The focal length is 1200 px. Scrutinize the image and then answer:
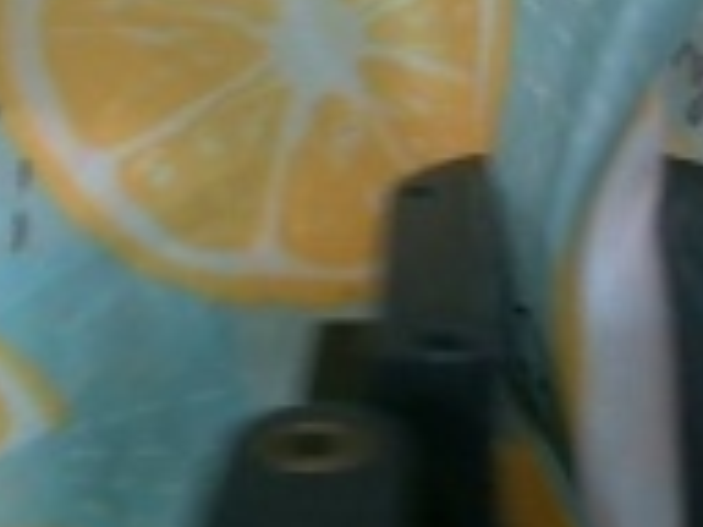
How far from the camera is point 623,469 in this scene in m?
0.080

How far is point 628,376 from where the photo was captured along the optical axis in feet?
0.266

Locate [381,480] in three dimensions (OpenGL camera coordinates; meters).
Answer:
(0.002, -0.012, -0.067)

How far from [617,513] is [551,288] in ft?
0.052

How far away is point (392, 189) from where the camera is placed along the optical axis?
9.1 centimetres

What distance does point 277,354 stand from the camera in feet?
0.308

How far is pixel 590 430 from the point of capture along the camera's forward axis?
0.081m

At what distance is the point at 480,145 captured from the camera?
0.309 feet

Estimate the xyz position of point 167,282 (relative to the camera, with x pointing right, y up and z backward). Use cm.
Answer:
(-1.4, -0.1, -9.6)

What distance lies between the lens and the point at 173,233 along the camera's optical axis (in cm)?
9.6

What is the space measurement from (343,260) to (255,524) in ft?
0.111

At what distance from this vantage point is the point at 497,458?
0.242ft

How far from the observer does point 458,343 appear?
0.073 metres

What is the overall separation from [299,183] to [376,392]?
28mm

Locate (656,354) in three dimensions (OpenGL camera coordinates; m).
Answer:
(0.021, -0.006, -0.081)
